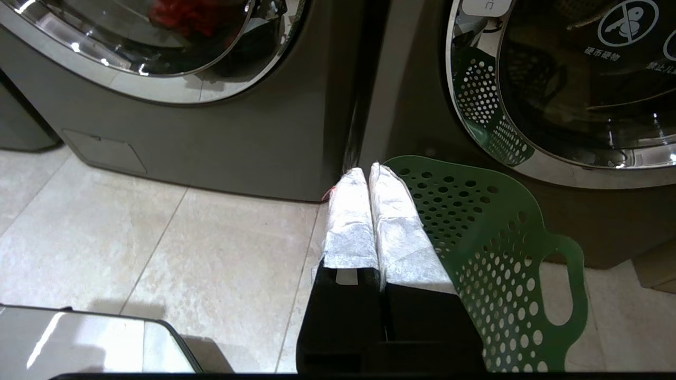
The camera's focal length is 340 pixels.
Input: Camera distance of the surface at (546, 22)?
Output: around 389 mm
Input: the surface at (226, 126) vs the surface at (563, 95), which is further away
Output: the surface at (226, 126)
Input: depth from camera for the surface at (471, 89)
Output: around 475 mm
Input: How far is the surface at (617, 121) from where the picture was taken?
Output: around 482 mm
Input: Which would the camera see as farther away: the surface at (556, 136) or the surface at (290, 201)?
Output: the surface at (290, 201)
